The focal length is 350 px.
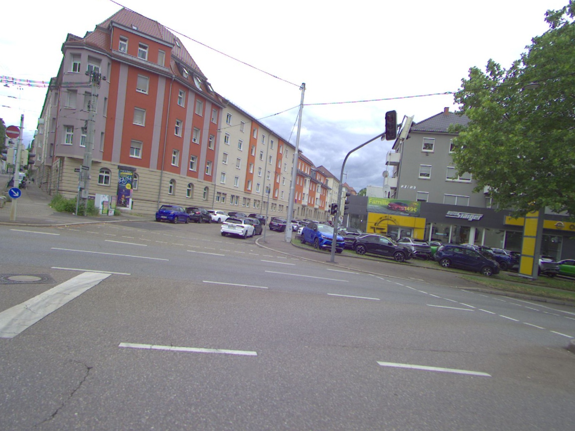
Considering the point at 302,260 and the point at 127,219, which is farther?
the point at 127,219

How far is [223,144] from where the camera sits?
49.4m

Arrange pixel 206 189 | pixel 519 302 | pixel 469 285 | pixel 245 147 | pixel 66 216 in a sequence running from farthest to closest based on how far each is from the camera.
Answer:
pixel 245 147, pixel 206 189, pixel 66 216, pixel 469 285, pixel 519 302

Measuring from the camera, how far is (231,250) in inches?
682

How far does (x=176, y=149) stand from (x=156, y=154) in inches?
115

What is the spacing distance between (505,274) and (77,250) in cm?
2693

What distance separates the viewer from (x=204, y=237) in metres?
22.3

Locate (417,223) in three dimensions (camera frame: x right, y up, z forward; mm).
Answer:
(12451, -719, 34466)

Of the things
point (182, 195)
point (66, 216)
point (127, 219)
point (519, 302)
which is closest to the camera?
point (519, 302)

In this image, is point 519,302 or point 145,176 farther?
point 145,176

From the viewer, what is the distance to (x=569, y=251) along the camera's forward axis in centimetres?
3256

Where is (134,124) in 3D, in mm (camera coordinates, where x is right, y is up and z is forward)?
(-15984, 9136, 36841)

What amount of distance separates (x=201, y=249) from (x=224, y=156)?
36.4m

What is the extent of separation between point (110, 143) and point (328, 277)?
102 ft

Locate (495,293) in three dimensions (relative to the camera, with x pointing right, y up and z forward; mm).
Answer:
(9904, -3568, 17074)

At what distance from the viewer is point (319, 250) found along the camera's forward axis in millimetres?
22185

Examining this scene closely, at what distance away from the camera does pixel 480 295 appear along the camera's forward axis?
52.2ft

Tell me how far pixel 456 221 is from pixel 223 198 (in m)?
30.8

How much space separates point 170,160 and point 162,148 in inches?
61.2

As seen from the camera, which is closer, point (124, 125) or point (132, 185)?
point (132, 185)

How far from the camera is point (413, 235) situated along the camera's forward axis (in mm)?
35077

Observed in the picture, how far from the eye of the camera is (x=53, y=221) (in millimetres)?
15909

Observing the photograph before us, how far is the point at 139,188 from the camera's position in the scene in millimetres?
37492
